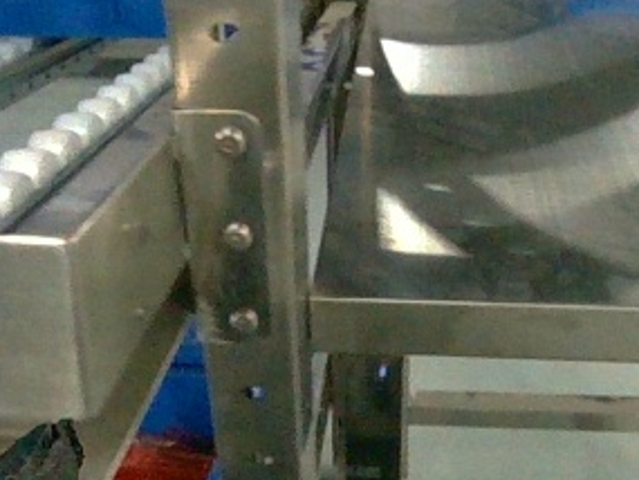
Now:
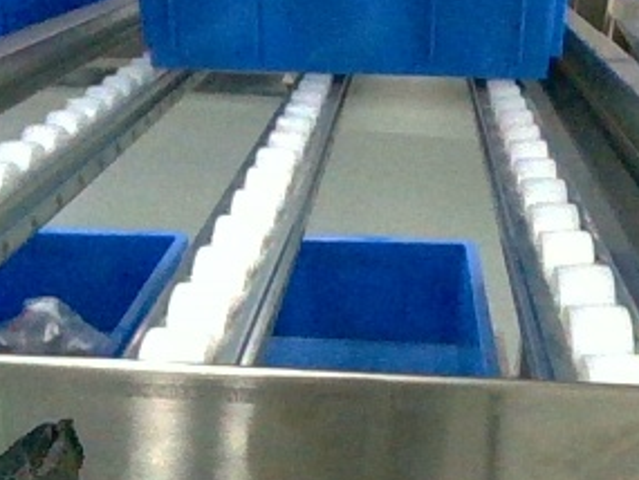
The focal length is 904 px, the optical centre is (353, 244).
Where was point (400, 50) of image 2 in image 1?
[89, 14]
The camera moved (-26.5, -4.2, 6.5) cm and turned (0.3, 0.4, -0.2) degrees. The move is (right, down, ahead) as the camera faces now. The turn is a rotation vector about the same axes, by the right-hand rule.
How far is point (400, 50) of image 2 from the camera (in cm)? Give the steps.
In image 1: (89, 14)
Lens distortion: small
Corrected for the turn = (89, 14) rotated by (-0.3, -0.4, 0.2) degrees = (83, 18)
Parallax in x = 83 - 400 = -317 px
Pixels from centre = 83 - 353 = -270 px
Depth = (focal length * move right - pixels from centre * move ahead) / parallax = (904 * (-26.5) - (-270) * 6.5) / (-317) = (-23956 - (-1755)) / (-317) = -22201 / (-317) = 70.0 cm
